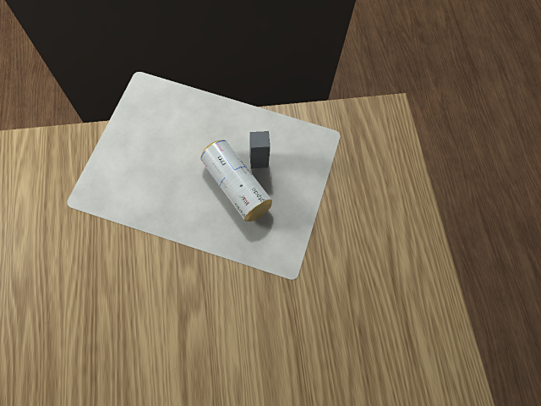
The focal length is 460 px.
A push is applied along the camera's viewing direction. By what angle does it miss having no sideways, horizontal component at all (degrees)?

about 21°

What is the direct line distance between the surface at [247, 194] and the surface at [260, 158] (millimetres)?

about 75 mm

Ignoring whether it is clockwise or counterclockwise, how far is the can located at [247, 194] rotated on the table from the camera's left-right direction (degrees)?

about 54°

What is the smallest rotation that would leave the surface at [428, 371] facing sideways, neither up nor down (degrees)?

about 90°

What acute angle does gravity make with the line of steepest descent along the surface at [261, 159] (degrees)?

about 0°

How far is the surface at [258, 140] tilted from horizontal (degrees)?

about 0°

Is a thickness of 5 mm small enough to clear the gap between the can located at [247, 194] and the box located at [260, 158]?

yes

